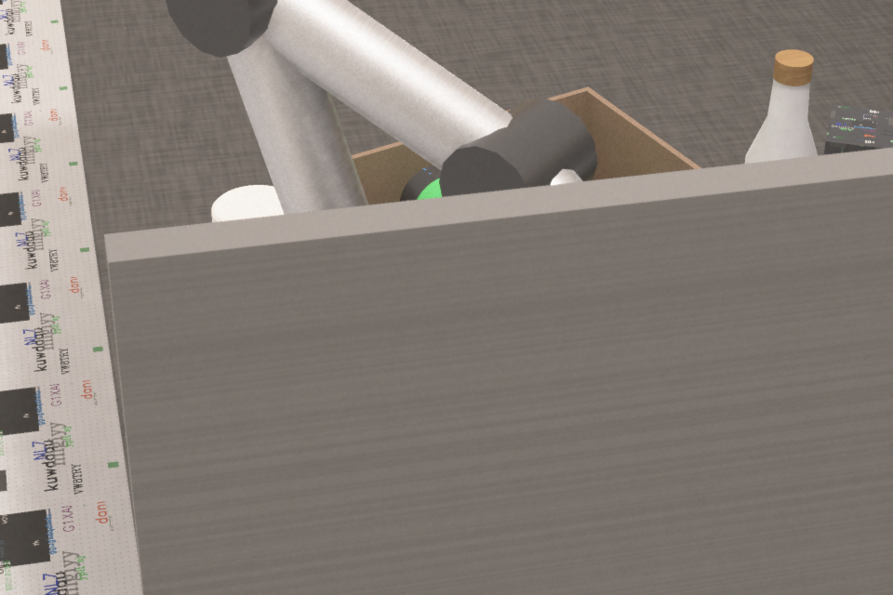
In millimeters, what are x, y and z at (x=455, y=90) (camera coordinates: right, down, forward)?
(6, -134, 1290)

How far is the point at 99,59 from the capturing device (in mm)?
2055

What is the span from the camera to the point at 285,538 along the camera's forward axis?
0.825m

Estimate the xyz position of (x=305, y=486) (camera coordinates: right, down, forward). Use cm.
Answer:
(-5.8, 7.7, 81.2)

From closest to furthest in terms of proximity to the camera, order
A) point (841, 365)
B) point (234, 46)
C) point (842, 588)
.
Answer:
1. point (841, 365)
2. point (842, 588)
3. point (234, 46)

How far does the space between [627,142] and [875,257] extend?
91.4 centimetres

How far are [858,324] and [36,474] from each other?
219.7 centimetres

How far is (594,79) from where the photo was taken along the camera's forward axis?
202.4 cm

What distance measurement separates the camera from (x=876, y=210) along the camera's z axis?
797 mm

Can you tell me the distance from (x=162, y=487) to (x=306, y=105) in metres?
0.555

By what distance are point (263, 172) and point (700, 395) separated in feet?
3.554

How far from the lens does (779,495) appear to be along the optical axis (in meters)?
0.873

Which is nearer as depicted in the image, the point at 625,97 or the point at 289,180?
the point at 289,180

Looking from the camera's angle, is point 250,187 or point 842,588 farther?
point 250,187

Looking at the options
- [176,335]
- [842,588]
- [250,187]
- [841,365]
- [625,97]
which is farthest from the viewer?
[625,97]

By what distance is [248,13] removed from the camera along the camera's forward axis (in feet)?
4.134

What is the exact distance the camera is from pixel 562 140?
4.252 feet

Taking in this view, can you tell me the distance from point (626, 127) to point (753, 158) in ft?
0.479

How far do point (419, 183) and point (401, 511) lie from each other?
0.832 m

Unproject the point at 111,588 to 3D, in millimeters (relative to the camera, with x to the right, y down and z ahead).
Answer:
(-451, 391, 2677)

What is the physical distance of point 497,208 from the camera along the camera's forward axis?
766 mm

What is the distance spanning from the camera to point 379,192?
66.25 inches

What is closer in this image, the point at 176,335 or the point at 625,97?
the point at 176,335
